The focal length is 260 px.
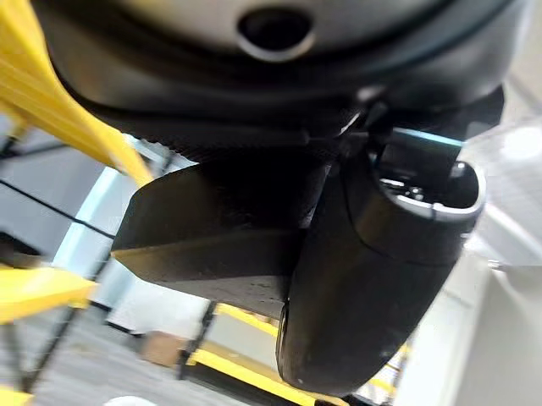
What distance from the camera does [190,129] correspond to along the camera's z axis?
0.071 meters

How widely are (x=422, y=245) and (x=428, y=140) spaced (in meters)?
0.029

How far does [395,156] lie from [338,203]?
0.020m

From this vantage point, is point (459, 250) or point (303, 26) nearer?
point (303, 26)

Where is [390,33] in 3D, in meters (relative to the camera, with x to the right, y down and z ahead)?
(0.022, -0.036, 0.052)

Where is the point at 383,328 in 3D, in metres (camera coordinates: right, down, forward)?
(0.036, 0.040, 0.089)

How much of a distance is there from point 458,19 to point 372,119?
2.5 centimetres

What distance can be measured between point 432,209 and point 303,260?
4.3cm

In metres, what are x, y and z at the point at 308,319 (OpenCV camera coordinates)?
(0.010, 0.039, 0.095)

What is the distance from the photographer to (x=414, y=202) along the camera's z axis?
68 mm

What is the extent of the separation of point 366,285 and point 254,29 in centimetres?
7.3

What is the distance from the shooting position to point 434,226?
0.225ft

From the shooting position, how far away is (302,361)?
0.107 metres

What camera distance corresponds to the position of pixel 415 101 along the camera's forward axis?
0.063 meters

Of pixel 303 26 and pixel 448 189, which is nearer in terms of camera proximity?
pixel 303 26

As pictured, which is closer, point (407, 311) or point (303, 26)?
point (303, 26)

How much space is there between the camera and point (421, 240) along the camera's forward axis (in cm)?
7.0

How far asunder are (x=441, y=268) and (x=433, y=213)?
19mm

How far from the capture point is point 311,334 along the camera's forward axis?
3.87 inches

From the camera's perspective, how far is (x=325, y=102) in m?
0.061

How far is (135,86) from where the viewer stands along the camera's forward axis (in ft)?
0.199
